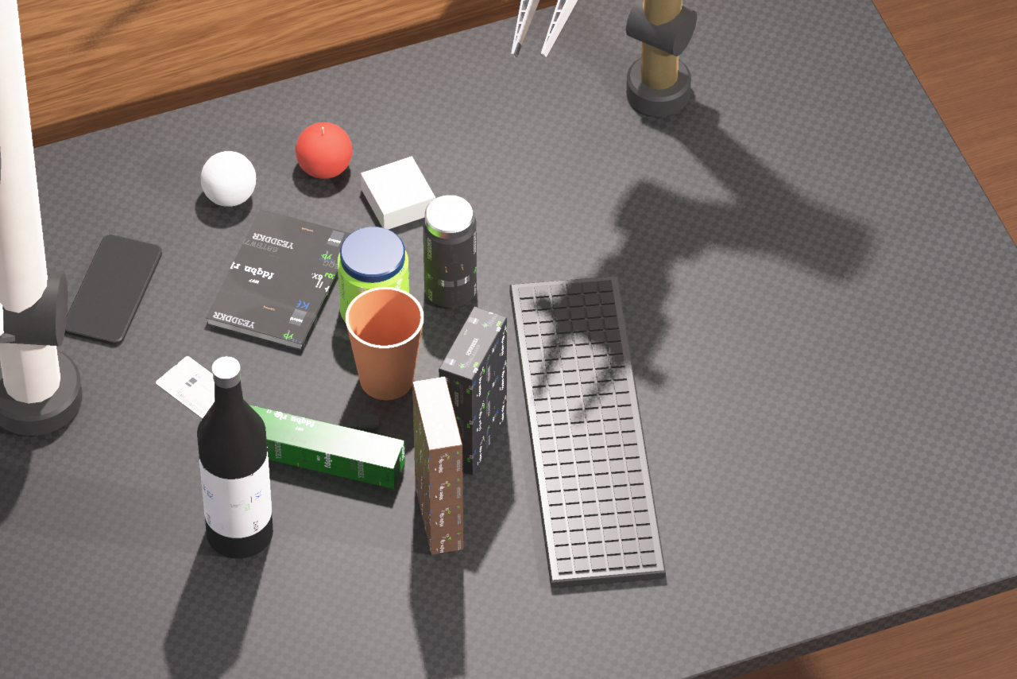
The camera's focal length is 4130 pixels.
Work out how far the box at pixel (477, 382) is from the camera's viewpoint.
Options: 2.76 m | 1.65 m | 4.63 m
4.63 m
Give me the depth of pixel (804, 314).
Options: 3.35 m | 4.89 m | 7.14 m
4.89 m
What depth does the camera see pixel (381, 269) at?
Options: 2.63 m | 4.79 m | 1.44 m
4.79 m
Work out how far pixel (17, 413) is from the camera's viewpoint.
Options: 2.21 m | 21.90 m | 10.20 m | 4.75 m
4.75 m
From where this photo was taken, how far away is pixel (750, 39)?
Options: 5.17 m | 3.03 m
5.17 m
depth of pixel (563, 320)
Options: 4.87 m | 7.88 m
4.87 m
Quick one: depth of pixel (978, 341)?
Options: 2.46 m | 4.87 m
4.87 m
Next, the distance between pixel (750, 39) and pixel (17, 413).
Options: 0.58 m | 1.07 m
1.07 m
